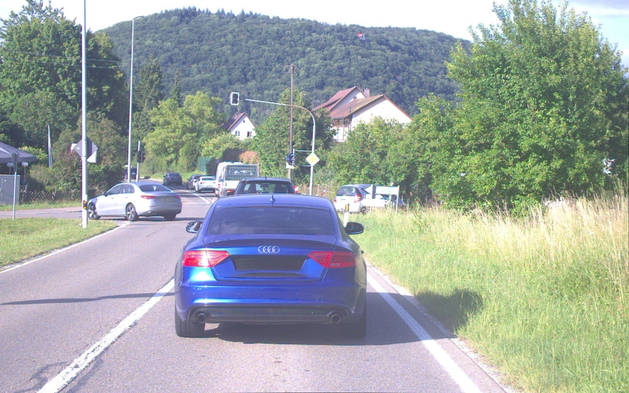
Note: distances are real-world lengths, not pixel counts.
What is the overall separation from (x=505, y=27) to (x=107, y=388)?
23800 millimetres

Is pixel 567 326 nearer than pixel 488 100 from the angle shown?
Yes

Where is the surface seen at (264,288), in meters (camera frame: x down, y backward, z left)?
(0.82, -9.69, 0.41)

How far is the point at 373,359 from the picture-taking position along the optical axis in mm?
9567

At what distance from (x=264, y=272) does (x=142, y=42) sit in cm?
5257

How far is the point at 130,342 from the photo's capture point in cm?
1039

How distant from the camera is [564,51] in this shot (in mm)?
29757

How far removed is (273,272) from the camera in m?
9.85

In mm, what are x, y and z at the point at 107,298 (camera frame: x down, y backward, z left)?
(1333, -14192, 2595)

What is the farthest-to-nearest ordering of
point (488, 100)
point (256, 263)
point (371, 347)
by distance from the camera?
point (488, 100) → point (371, 347) → point (256, 263)

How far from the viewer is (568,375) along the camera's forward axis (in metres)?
8.23

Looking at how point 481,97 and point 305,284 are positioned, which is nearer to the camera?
point 305,284

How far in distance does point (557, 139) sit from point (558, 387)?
2143 cm

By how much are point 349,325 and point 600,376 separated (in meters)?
2.76

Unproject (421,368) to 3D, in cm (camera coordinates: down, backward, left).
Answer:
(144, -925, -90)

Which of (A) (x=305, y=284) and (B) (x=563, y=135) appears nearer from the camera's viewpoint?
(A) (x=305, y=284)

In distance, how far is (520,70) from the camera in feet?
99.4

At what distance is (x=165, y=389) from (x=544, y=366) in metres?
2.83

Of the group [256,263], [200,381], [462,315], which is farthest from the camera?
[462,315]

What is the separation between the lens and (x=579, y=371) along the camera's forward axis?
27.0 ft

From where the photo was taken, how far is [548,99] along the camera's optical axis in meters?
29.5

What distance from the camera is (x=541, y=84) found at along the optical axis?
2900cm

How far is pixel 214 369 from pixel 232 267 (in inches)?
38.1
